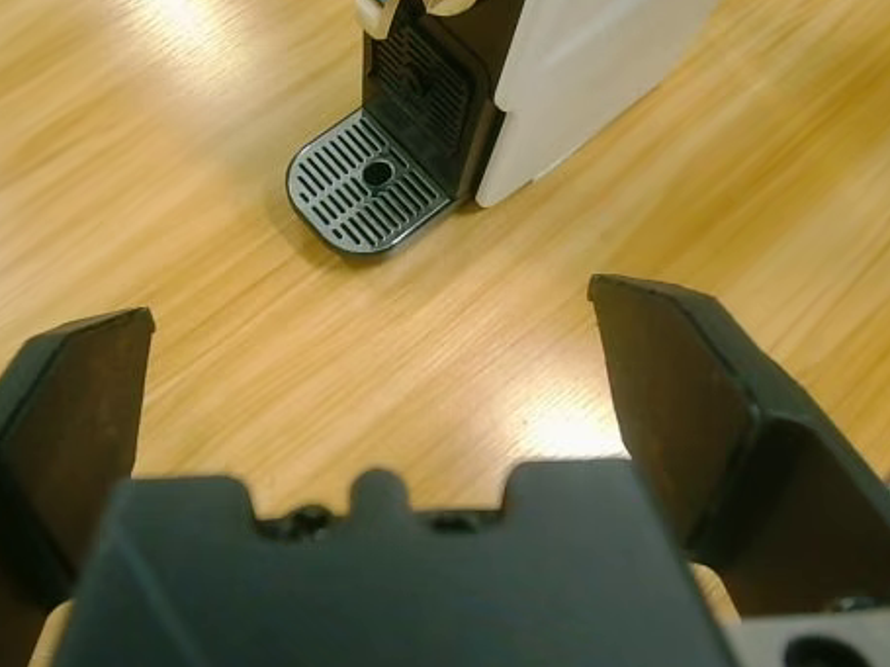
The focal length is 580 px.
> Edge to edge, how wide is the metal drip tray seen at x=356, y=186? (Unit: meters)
Around 0.082 m across.
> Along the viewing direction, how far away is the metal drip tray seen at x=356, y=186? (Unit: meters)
0.344 m.
